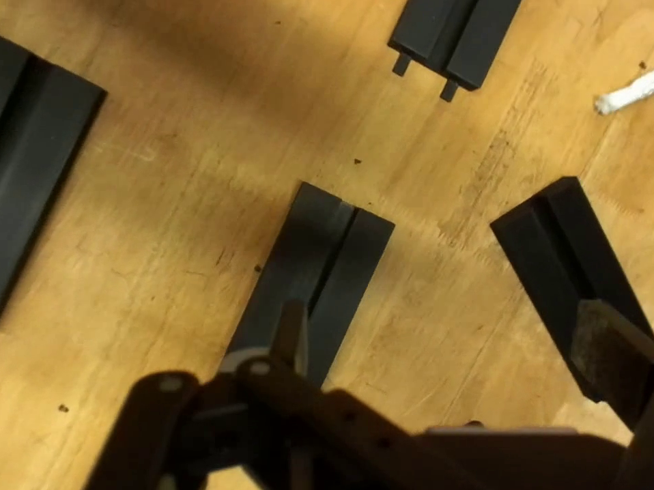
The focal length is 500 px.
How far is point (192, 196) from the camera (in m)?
0.304
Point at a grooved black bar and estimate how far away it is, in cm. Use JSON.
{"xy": [551, 236], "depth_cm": 33.9}
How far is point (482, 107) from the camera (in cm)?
33.1
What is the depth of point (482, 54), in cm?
31.4
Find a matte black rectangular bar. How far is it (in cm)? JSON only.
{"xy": [368, 234], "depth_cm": 31.5}
